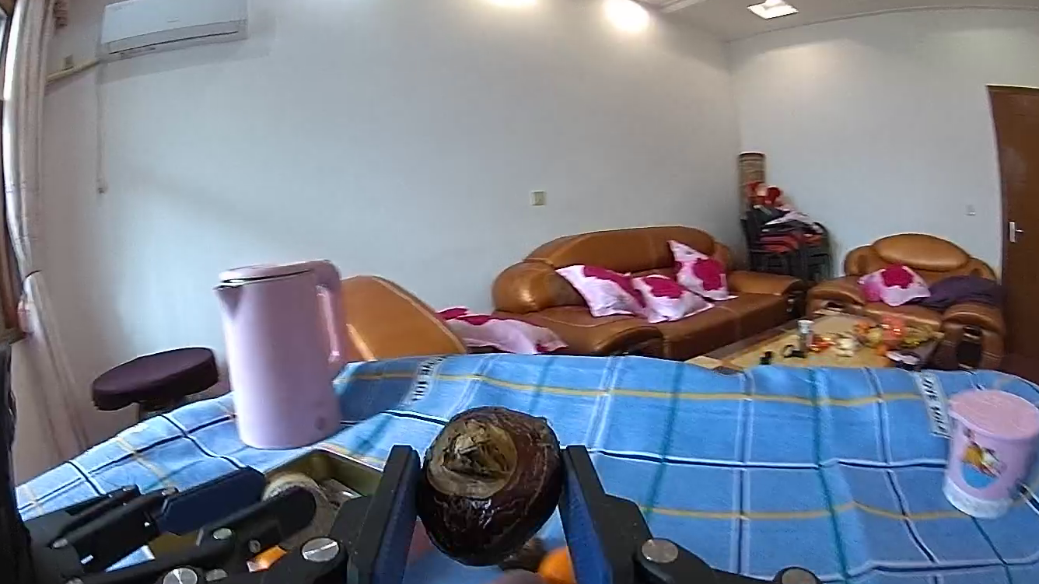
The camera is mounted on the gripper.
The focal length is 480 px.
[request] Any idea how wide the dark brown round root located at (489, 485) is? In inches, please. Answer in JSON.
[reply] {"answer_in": 1.2}
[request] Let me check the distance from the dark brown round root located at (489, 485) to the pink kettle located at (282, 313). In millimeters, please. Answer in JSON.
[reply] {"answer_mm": 469}
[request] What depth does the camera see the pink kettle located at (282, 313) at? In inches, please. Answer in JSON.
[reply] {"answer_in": 20.0}
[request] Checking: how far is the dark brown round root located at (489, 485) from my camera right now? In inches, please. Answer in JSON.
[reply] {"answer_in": 4.0}
